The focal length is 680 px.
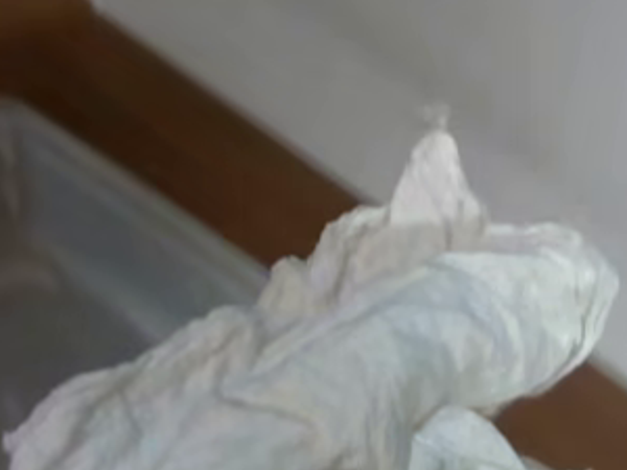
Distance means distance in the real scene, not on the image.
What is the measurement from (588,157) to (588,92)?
44 mm

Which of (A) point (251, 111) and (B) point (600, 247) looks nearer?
(B) point (600, 247)

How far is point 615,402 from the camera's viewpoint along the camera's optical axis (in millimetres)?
494

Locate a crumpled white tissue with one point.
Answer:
(320, 406)

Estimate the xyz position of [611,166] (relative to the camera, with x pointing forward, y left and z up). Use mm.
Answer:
(425, -195, 46)

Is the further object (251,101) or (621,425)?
(251,101)

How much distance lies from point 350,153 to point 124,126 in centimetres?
18.1

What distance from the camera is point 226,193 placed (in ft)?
1.818

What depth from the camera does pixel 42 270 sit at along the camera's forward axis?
45.9 cm

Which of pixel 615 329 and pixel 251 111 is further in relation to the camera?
pixel 251 111

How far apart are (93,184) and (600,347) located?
0.382 m

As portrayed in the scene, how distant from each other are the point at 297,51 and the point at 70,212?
0.204 meters

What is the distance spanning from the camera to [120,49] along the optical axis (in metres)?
0.647

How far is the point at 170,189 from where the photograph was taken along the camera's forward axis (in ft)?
1.784

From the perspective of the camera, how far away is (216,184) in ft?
1.834

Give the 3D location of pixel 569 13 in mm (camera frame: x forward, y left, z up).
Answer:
(399, -154, 134)

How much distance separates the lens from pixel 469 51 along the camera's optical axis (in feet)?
1.481

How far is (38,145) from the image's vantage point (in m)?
0.474
